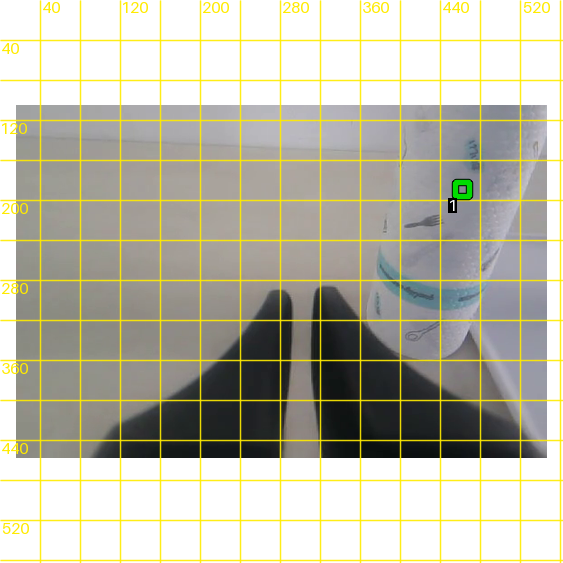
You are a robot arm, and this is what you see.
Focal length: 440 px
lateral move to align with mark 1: 3.6 inches right
